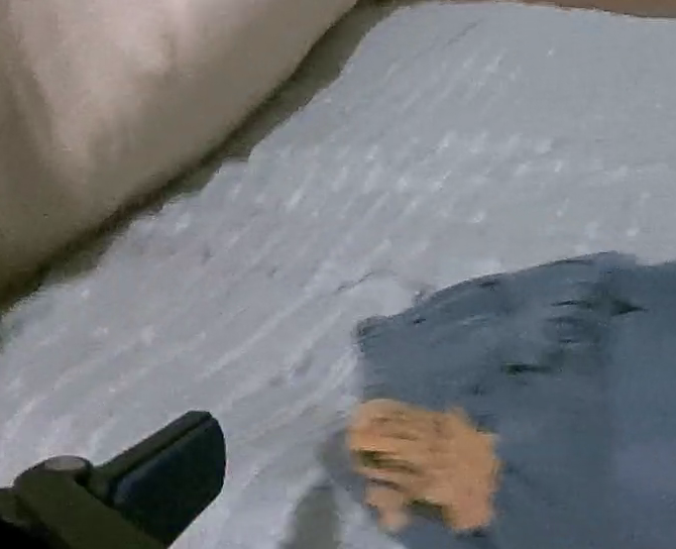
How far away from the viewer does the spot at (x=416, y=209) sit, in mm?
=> About 374 millimetres
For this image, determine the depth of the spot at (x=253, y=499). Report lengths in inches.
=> About 8.4 inches
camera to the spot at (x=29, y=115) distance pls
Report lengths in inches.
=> About 13.1 inches
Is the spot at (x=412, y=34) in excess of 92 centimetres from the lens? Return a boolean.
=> False
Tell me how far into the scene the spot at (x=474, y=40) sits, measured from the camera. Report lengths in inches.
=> About 23.3 inches
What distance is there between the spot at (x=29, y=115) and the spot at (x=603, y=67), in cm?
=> About 39.8 centimetres
